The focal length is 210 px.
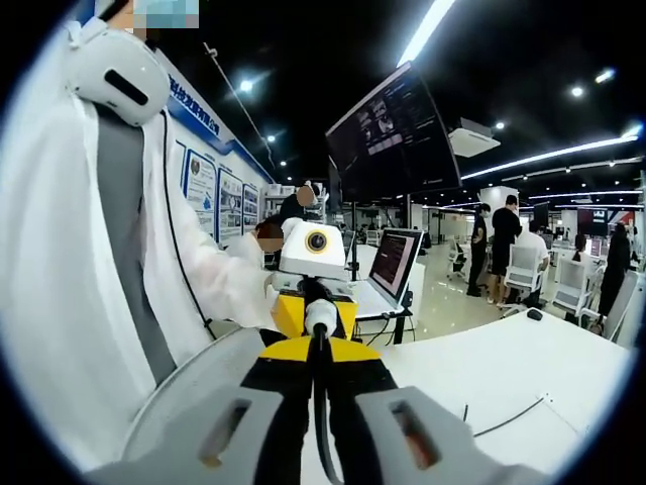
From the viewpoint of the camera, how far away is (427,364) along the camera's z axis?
0.50 metres

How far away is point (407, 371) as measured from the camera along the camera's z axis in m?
0.48

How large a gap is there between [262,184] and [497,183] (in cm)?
609.7

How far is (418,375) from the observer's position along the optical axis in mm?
453

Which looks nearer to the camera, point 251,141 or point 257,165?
point 251,141

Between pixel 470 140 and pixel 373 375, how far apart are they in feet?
11.40

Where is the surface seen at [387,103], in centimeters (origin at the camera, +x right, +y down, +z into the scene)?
(18.6, -40.6, 50.3)

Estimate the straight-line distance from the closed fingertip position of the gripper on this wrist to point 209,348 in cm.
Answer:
23.0

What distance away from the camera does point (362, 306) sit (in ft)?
2.08

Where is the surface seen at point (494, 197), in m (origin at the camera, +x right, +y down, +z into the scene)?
(4.685, -1.247, 4.345)

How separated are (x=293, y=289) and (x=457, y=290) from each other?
391.3 centimetres

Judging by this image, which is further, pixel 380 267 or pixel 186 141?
pixel 186 141

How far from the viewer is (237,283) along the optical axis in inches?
13.24

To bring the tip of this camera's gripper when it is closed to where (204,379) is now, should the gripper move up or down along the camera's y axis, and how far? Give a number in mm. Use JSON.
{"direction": "down", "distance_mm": 119}

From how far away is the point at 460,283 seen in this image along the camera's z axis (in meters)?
3.53

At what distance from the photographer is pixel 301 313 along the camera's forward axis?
0.18m

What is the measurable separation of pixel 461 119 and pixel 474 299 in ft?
8.80

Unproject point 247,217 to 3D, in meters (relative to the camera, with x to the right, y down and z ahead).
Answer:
(-1.294, -0.432, 3.465)

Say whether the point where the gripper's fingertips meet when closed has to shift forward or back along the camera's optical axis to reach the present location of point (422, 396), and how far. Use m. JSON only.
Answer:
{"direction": "back", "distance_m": 0.075}

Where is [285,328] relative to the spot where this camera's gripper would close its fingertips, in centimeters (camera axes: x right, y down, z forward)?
(-3.9, 1.7, 5.7)

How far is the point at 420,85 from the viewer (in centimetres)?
37.7

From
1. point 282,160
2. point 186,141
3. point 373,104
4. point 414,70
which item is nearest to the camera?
point 414,70

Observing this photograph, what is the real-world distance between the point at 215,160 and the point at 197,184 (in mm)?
521

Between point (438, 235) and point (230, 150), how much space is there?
5.00 metres

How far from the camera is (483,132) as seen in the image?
208.2 centimetres

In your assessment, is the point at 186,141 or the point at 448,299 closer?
the point at 186,141

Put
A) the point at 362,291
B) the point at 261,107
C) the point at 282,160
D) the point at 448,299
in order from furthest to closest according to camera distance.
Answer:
the point at 282,160, the point at 448,299, the point at 261,107, the point at 362,291
